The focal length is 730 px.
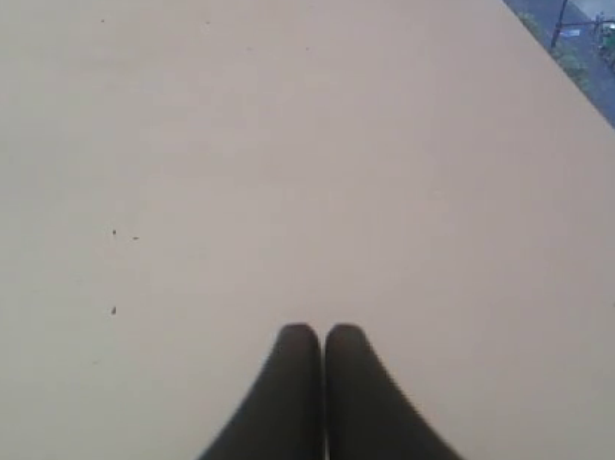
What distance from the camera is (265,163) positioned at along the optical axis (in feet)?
1.546

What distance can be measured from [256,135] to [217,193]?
0.238 ft

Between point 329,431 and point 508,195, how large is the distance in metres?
0.385

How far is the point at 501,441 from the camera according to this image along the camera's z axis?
318 millimetres

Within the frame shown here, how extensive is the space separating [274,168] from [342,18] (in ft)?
0.842

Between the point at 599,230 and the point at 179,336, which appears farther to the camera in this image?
the point at 599,230

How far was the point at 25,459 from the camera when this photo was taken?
29.6 centimetres

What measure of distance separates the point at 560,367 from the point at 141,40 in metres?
0.420

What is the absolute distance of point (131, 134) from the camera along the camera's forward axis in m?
0.487

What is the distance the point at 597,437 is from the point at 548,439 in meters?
0.022

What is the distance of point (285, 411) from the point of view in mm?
90

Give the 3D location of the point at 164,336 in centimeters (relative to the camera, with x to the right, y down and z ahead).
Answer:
(-6.8, 5.1, 35.1)

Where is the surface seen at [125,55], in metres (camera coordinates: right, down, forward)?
(-0.144, -0.139, 0.577)

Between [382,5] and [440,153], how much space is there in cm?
26.1

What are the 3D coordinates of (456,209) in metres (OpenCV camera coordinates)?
(0.091, -0.012, 0.447)

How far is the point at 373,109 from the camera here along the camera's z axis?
53.9 cm

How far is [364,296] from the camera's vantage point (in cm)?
38.1

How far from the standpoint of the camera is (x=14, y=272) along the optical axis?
378mm

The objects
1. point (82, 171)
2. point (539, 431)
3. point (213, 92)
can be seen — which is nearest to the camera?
point (539, 431)

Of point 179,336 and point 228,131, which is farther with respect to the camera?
point 228,131

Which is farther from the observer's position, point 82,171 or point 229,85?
point 229,85

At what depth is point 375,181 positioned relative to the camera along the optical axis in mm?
463

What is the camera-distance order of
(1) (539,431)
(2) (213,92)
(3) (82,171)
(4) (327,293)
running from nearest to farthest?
(1) (539,431) → (4) (327,293) → (3) (82,171) → (2) (213,92)
